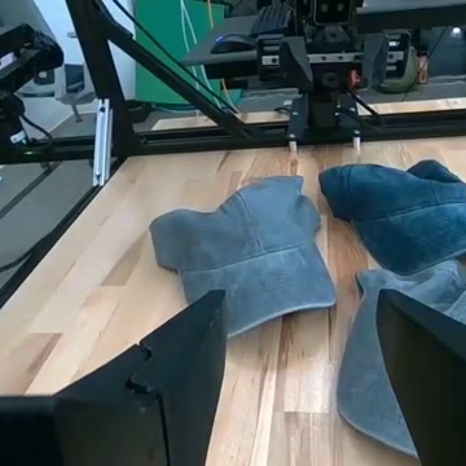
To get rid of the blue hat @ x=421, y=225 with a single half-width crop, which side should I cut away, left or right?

right

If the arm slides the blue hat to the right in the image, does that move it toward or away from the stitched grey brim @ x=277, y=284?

away from

